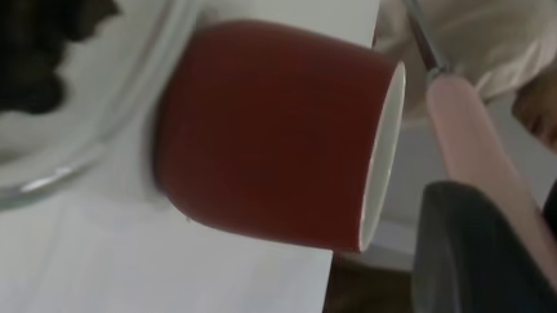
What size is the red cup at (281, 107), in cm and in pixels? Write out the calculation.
True size: about 8.8 cm
Opposite edges: (251, 235), (300, 30)
Apparent size = sqrt((300 - 251)^2 + (235 - 30)^2) = 211 px
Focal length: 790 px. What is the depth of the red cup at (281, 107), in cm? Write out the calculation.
Depth = focal length * true size / apparent size = 790 * 8.8 / 211 = 32.9 cm
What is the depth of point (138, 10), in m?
0.299
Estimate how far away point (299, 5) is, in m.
0.536
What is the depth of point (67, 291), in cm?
28.8
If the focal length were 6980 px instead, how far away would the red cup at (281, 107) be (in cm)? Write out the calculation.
Depth = focal length * true size / apparent size = 6980 * 8.8 / 211 = 291.1 cm
